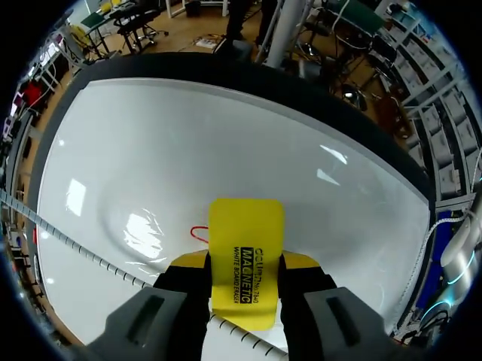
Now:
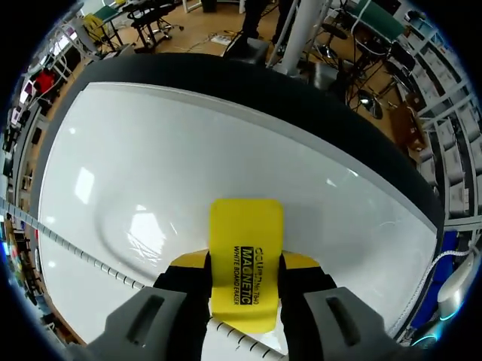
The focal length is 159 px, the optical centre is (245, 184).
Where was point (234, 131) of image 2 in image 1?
[233, 112]
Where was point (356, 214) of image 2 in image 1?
[353, 184]
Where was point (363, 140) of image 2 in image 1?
[350, 119]
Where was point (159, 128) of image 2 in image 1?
[160, 114]
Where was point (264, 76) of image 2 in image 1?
[256, 67]
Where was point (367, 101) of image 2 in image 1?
[351, 94]
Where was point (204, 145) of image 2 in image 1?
[206, 125]
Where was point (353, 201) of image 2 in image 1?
[348, 171]
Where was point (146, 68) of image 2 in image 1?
[142, 63]
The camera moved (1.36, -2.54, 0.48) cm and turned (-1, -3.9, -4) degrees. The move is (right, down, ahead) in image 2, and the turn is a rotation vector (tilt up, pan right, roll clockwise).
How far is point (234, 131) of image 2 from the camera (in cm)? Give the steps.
Same point in image 1: (233, 112)
Lens distortion: too large to triangulate
Estimated depth ~ 14.0 cm
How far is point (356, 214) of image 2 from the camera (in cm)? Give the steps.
Same point in image 1: (353, 184)
Lens distortion: too large to triangulate
Estimated depth ~ 13.4 cm
